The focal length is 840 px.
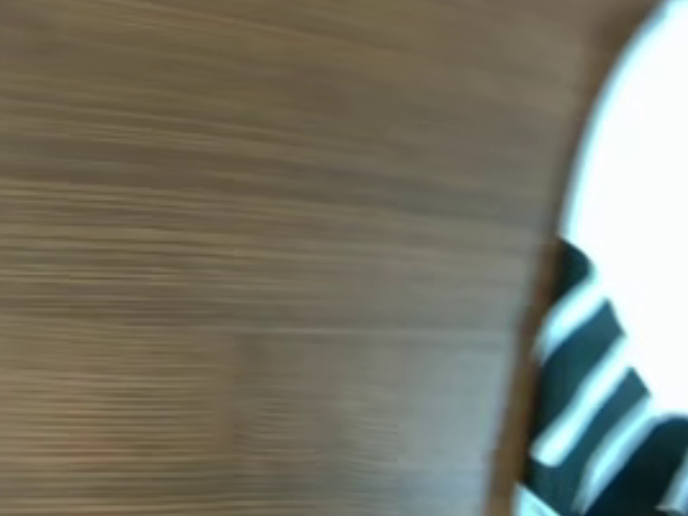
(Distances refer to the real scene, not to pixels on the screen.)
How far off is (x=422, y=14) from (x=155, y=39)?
0.382ft

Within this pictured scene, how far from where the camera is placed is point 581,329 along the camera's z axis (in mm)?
335

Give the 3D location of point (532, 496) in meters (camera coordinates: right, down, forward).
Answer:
(0.066, 0.085, 0.308)

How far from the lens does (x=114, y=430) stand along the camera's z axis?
0.237m

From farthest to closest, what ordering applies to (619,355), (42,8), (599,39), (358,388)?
1. (599,39)
2. (619,355)
3. (358,388)
4. (42,8)

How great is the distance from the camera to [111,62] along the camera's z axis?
26.3cm

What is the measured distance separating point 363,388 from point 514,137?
0.422ft

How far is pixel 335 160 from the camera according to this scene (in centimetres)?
30.0

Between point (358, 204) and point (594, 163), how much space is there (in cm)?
11.5

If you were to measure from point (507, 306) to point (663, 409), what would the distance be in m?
0.078

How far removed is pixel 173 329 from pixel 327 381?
5.6cm

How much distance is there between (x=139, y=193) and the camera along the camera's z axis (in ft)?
0.848

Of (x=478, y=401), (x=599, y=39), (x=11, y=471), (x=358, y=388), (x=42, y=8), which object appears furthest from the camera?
(x=599, y=39)

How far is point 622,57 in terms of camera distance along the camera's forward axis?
0.395m

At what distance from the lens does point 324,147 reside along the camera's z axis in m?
0.299

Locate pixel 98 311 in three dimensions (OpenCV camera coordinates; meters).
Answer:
(-0.074, 0.016, 0.243)

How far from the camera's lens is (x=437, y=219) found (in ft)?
1.044

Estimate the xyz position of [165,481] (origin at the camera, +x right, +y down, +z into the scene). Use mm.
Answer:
(-53, 66, 242)

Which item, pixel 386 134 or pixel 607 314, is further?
pixel 607 314

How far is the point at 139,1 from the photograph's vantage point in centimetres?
27.4

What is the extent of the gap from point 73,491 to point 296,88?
0.157 m

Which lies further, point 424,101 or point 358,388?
point 424,101

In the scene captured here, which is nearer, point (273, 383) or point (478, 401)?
point (273, 383)
